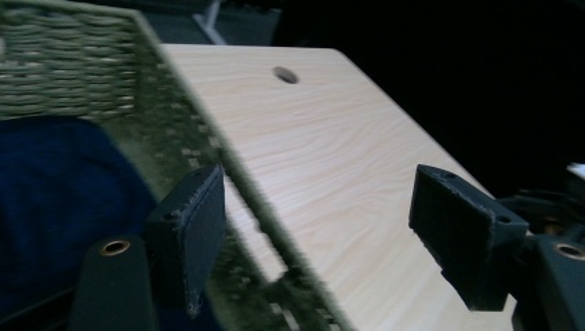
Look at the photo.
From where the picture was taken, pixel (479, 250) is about 2.8 in away.
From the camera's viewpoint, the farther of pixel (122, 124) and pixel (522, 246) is pixel (122, 124).
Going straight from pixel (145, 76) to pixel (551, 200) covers 21.6 in.
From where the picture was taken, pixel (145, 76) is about 10.2 in away.
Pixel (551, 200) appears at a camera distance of 17.0 in.
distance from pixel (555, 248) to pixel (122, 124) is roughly 13.2 in
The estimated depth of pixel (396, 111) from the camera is 25.2 in.
